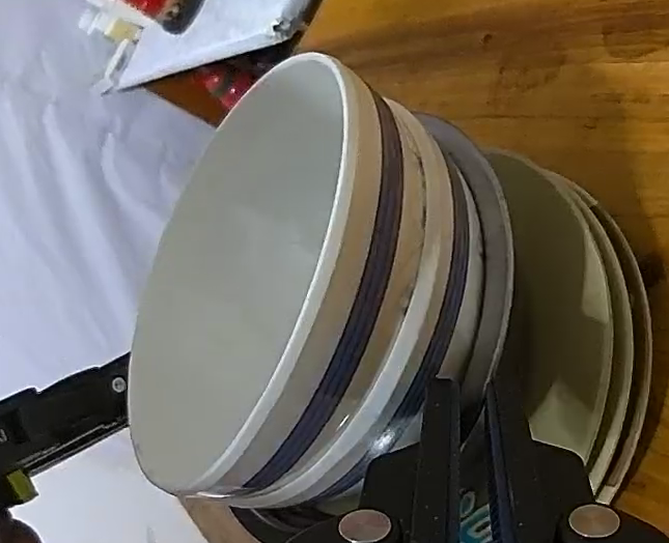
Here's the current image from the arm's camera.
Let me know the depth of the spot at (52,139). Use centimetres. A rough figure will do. 108 cm
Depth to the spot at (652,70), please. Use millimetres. 188 mm
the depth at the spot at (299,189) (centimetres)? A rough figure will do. 18 cm
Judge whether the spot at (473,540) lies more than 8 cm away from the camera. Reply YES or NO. YES
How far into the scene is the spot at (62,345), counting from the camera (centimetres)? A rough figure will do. 118 cm
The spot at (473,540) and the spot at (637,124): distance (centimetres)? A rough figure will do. 14 cm
